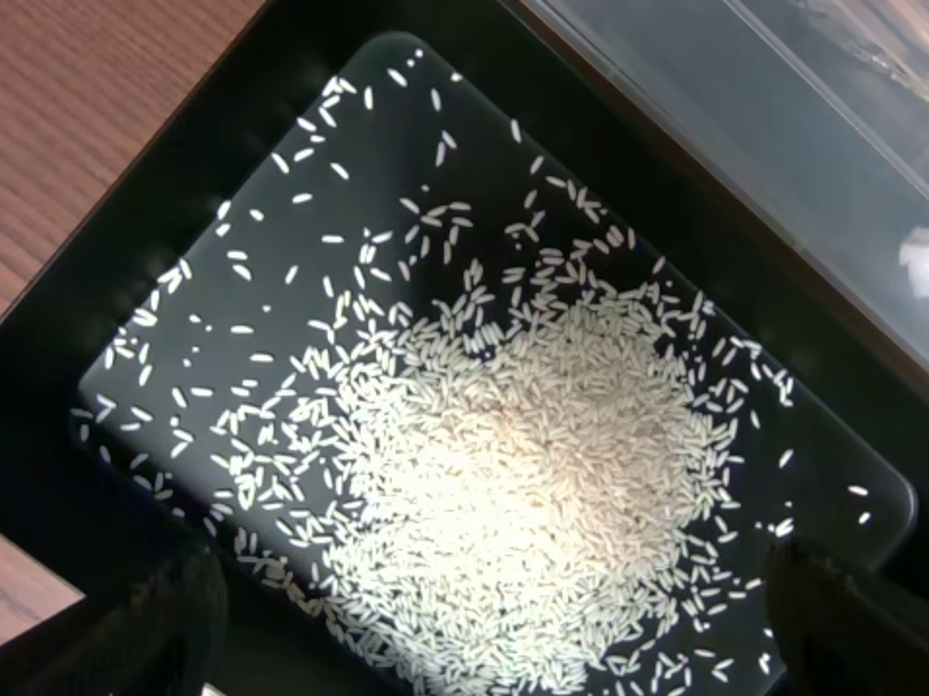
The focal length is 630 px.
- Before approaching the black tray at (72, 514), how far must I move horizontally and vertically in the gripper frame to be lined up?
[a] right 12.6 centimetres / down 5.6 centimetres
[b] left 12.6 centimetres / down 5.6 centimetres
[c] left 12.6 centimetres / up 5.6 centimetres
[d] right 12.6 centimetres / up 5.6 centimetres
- b
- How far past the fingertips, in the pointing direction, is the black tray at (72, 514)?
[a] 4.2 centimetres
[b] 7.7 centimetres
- b
